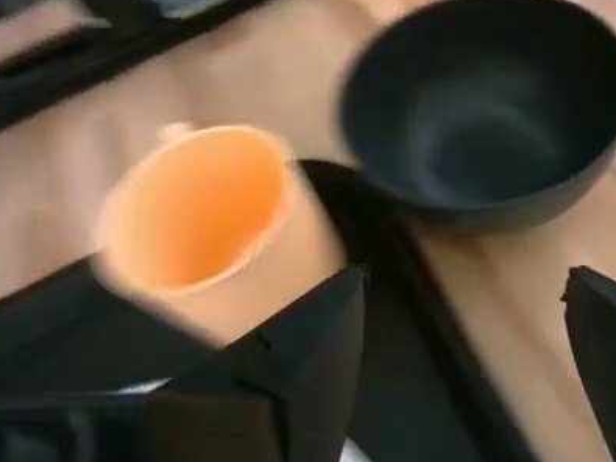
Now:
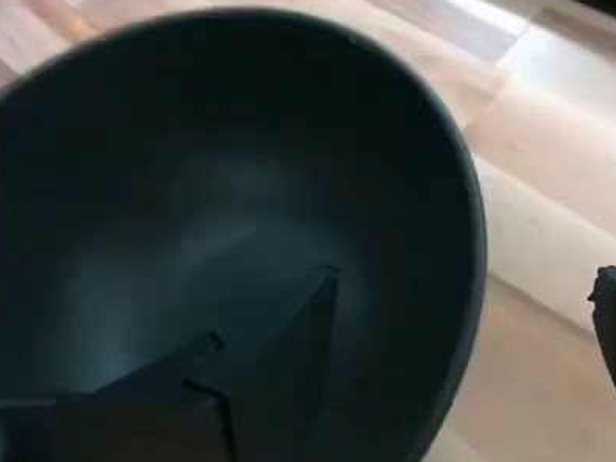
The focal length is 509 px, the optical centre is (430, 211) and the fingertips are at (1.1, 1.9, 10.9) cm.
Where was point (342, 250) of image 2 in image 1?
[545, 130]
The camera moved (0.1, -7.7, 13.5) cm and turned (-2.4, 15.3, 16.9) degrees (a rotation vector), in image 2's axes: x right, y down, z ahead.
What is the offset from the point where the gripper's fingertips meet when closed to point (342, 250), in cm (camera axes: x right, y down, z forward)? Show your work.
Same point in image 1: (545, 130)
Lens distortion: small
Corrected for the turn = (545, 130) rotated by (2.4, -15.3, -16.9) degrees = (378, 100)
Disparity in y = 100 - 250 = -150 px
Pixels from centre = 100 - 211 = -111 px
Depth = (focal length · move down - pixels from centre · move ahead) / disparity = (509 · (-7.7) - (-111) · 13.5) / (-150) = (-3919.3 - (-1498.5)) / (-150) = -2420.8 / (-150) = 16.1 cm
Right of the camera = (x - centre x) · depth / focal length = (342 - 430) · 16.1 / 509 = -2.8 cm
Down from the camera = (y - centre y) · depth / focal length = (250 - 211) · 16.1 / 509 = 1.2 cm
Offset = (right, down, depth) - fingertips = (-2.8, 1.2, 16.1) - (1.1, 1.9, 10.9) = (-3.9, -0.7, 5.2) cm
Between the fingers? no
